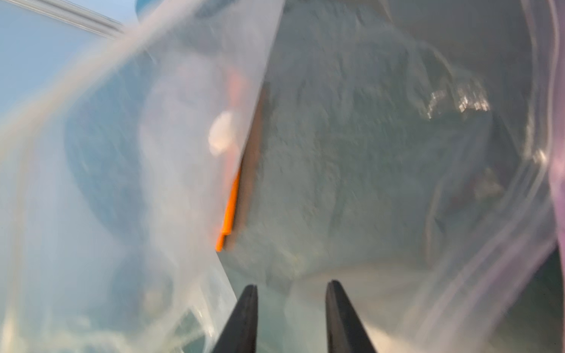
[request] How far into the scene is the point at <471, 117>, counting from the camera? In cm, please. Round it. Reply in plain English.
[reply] I'd say 18 cm.
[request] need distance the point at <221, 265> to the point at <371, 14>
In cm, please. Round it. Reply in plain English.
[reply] Around 39 cm.
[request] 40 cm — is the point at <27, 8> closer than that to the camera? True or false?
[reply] False.
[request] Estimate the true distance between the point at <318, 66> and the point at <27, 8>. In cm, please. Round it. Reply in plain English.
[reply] Roughly 66 cm in a straight line.
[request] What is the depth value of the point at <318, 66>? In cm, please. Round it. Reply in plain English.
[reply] About 29 cm.
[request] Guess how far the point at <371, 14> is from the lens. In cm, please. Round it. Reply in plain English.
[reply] Looks like 23 cm.
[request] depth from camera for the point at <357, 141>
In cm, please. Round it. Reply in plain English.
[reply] Approximately 25 cm.
